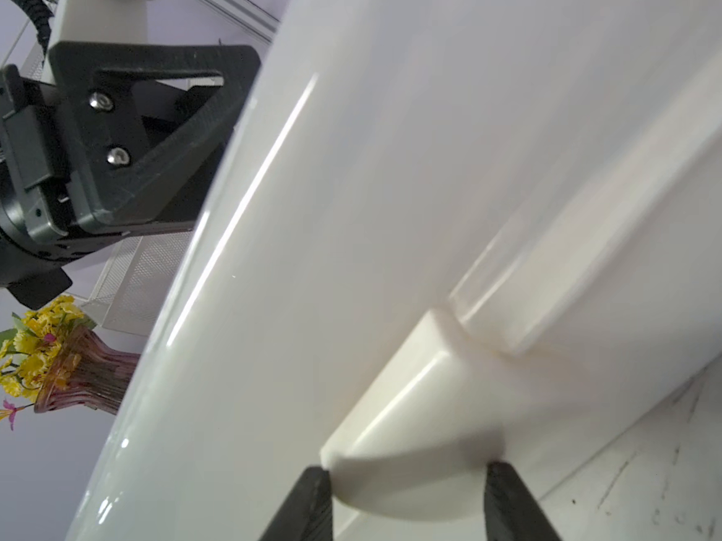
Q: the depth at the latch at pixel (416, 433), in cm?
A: 8.6 centimetres
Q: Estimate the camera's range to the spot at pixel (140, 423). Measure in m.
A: 0.101 metres
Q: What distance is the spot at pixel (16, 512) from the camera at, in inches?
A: 24.8 inches
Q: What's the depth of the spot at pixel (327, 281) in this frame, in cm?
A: 7.2 centimetres
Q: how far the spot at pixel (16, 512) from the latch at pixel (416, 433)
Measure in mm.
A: 770 millimetres
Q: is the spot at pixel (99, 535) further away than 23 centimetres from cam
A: No
